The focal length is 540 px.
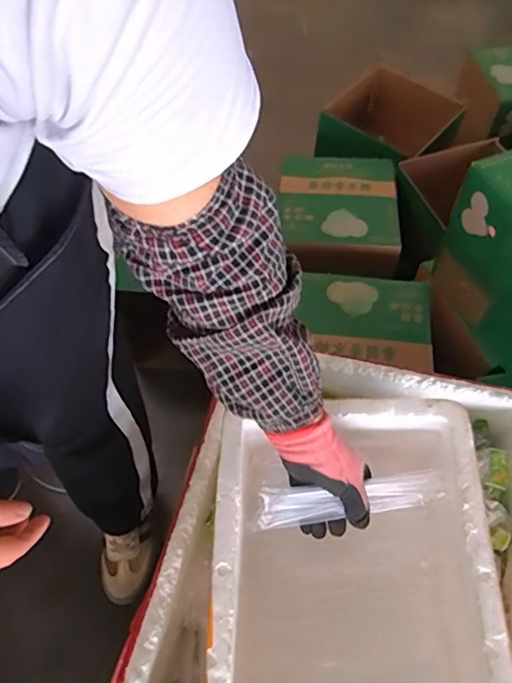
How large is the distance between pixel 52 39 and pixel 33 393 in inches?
16.58

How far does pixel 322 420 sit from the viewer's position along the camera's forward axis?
0.499 meters

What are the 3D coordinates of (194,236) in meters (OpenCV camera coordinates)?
(-0.041, -0.070, 0.361)

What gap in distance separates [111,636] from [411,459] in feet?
2.442

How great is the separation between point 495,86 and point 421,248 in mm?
687

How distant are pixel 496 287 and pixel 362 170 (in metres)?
0.500

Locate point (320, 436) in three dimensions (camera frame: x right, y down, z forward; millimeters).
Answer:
(59, 87, 497)

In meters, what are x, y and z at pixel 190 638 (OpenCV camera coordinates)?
(-0.082, 0.370, 0.677)

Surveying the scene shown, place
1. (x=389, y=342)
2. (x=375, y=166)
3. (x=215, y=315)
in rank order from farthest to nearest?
(x=375, y=166) > (x=389, y=342) > (x=215, y=315)

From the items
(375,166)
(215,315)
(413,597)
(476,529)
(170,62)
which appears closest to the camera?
(170,62)

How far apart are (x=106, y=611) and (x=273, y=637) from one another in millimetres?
639

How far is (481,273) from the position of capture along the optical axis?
3.077 feet

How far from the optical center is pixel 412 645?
548mm

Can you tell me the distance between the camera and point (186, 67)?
0.777 feet

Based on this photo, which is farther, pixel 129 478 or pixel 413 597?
pixel 129 478

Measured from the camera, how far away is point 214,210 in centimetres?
35.5

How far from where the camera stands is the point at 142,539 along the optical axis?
103.5 cm

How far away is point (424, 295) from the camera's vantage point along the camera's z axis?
103.5 centimetres

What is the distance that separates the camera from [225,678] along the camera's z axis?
45.9 centimetres

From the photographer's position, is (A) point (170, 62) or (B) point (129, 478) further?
(B) point (129, 478)

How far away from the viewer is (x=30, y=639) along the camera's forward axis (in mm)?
991

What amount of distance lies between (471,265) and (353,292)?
0.740 feet

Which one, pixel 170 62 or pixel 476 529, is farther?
pixel 476 529
